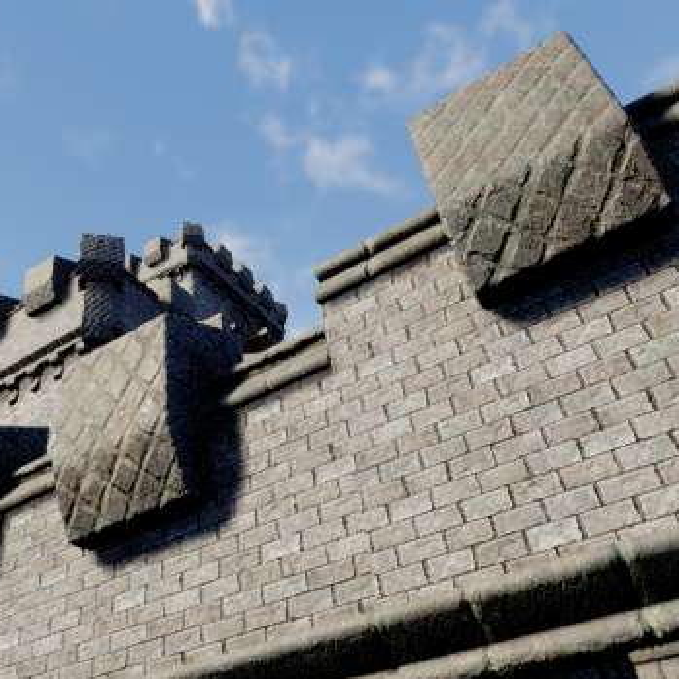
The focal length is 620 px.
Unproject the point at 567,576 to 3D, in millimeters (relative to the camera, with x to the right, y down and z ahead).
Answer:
(1294, 1364, 3549)

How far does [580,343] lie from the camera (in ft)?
13.9

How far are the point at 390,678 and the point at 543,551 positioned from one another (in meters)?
1.27

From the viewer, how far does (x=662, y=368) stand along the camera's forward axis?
12.9 ft

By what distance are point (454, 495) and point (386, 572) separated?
0.69 metres

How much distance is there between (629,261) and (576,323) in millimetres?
556

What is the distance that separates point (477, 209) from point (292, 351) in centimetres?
200

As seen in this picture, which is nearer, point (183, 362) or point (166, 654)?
point (166, 654)

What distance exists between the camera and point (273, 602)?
14.4 feet

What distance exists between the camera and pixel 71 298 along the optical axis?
19720mm

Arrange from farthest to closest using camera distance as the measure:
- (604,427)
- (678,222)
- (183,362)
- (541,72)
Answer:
(183,362) > (541,72) > (678,222) > (604,427)

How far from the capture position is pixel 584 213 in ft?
14.2

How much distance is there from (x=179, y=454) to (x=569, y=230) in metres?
3.40

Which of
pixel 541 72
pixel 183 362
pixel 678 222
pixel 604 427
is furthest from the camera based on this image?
pixel 183 362

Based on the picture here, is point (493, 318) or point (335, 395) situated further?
point (335, 395)

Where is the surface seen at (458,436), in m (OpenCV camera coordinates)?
(0.82, 0.68, 4.33)

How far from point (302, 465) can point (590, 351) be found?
88.7 inches

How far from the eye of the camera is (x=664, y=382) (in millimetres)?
3877

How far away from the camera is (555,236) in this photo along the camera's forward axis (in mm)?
4370

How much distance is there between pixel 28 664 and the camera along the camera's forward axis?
17.1ft

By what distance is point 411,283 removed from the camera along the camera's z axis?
5192 mm

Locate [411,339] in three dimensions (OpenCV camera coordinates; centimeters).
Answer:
(55, 1, 492)

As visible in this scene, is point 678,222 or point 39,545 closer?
point 678,222
